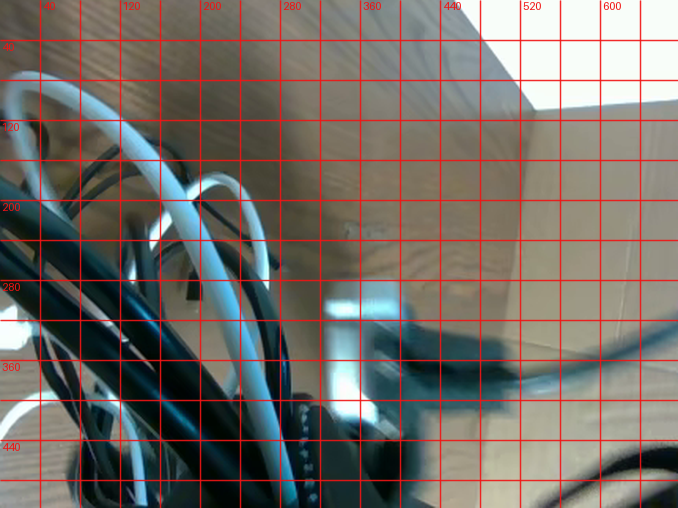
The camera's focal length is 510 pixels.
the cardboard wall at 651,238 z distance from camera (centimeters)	84.3
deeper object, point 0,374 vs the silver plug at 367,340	point 0,374
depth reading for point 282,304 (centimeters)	42.0
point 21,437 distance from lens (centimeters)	25.1
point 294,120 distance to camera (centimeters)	40.9
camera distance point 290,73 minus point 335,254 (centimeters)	-8.0
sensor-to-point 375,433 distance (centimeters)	16.2
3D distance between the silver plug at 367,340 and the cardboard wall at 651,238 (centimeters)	83.1
